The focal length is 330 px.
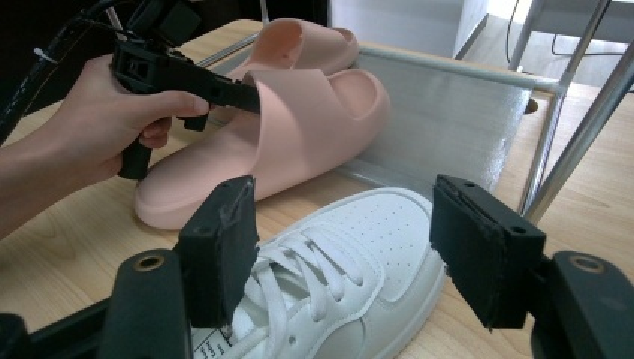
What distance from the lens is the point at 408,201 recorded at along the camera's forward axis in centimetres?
21.6

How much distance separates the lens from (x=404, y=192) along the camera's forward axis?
22.2cm

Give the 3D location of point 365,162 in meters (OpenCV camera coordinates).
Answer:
(0.050, -0.016, 0.328)

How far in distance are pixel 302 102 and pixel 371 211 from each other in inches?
4.35

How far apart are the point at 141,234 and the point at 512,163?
0.353 meters

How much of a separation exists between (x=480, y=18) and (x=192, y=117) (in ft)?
7.300

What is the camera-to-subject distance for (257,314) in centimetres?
13.6

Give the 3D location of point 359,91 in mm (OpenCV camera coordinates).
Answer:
(44, -87, 326)

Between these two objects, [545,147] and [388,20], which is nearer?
[545,147]

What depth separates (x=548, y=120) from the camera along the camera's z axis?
0.353m

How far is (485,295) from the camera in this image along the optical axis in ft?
0.245

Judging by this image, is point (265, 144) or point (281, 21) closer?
point (265, 144)

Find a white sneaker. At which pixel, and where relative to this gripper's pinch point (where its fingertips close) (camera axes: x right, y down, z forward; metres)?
[374, 231], offset (0.026, 0.025, 0.084)

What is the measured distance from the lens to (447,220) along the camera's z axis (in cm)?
9.1

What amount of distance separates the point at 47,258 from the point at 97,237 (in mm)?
40

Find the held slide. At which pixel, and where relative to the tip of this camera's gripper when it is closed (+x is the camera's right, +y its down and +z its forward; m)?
[299, 126], offset (-0.022, -0.049, 0.154)

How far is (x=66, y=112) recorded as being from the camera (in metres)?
0.234

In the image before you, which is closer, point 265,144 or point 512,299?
point 512,299

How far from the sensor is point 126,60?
0.751 feet
